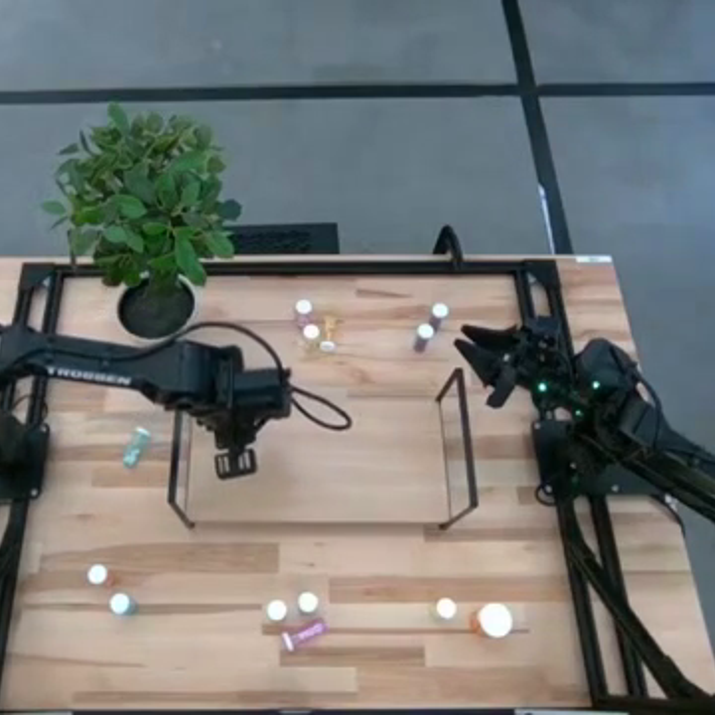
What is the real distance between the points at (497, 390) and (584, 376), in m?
0.109
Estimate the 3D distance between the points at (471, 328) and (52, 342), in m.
0.598
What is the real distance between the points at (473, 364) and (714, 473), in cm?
33.2
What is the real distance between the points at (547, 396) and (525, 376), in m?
0.042
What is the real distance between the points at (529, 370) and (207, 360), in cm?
45.9
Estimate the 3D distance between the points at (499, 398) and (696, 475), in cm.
27.4
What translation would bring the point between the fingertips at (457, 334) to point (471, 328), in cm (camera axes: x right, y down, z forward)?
2.4, -0.9, 1.0
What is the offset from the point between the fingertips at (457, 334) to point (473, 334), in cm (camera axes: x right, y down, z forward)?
2.8, -0.1, 1.4
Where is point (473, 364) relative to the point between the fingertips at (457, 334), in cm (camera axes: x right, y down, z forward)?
1.4, 4.4, -3.2
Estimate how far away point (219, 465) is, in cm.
86.4
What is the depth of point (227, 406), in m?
0.750
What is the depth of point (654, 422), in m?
0.848
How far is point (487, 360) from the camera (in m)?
0.898
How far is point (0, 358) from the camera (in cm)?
65.6
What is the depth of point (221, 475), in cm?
86.0
